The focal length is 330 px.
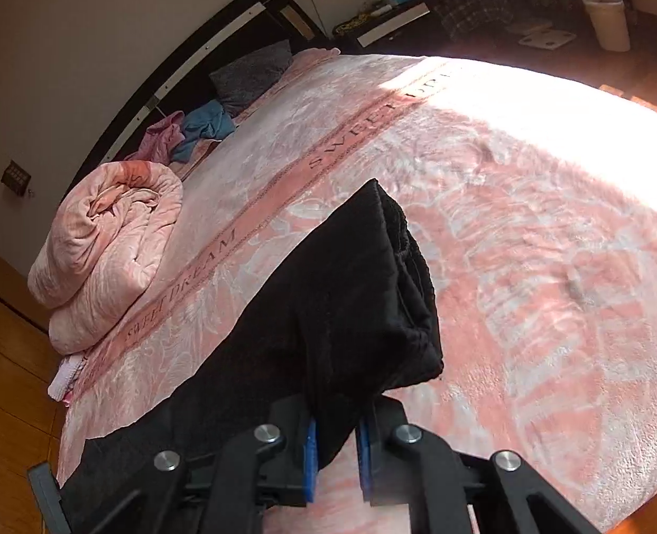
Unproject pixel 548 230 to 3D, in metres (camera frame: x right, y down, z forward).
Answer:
(0.166, -0.031, 0.203)

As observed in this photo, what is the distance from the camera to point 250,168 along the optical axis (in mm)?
754

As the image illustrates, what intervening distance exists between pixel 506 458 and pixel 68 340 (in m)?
1.250

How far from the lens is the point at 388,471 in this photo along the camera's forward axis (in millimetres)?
65

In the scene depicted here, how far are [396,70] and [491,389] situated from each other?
0.702m

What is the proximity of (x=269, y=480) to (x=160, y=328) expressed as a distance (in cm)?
57.7

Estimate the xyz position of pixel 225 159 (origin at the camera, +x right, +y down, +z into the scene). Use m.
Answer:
(-0.345, -0.364, 1.015)

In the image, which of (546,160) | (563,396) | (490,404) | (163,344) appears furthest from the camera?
(163,344)

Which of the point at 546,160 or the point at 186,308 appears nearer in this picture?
the point at 546,160

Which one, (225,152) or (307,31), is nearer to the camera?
(225,152)

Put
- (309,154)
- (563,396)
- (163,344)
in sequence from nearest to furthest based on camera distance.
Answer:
(563,396), (163,344), (309,154)

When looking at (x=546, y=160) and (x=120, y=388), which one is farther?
(x=120, y=388)

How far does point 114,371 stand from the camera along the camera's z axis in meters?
0.612

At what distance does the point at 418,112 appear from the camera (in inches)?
16.97

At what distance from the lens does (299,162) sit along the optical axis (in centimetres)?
56.3

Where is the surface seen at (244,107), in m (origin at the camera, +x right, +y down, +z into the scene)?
(-0.395, -0.759, 1.370)

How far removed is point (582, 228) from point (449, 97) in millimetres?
316

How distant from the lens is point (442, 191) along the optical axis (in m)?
0.300

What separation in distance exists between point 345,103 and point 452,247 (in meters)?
0.519

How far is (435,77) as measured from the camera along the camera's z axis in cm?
48.7

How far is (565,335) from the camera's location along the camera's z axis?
0.156 metres

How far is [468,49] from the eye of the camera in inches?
53.94

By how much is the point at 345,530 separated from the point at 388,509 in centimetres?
3.2
